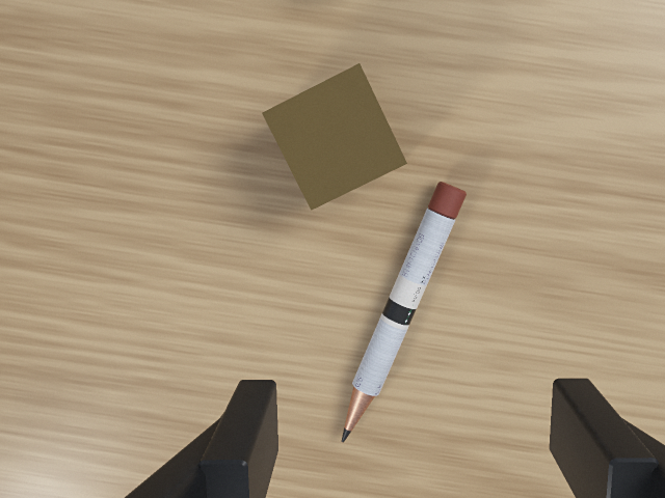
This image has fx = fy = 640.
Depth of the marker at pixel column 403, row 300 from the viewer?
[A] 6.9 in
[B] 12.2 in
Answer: [B]
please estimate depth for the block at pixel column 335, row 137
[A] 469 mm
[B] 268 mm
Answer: [B]
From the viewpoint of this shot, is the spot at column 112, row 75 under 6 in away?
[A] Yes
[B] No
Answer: [B]
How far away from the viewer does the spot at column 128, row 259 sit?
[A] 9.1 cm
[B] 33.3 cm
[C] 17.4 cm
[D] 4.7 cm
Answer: [B]
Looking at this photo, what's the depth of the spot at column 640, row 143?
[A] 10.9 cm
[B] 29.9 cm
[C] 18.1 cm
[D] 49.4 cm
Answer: [B]
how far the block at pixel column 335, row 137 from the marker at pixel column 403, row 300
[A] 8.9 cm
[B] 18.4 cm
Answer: [A]
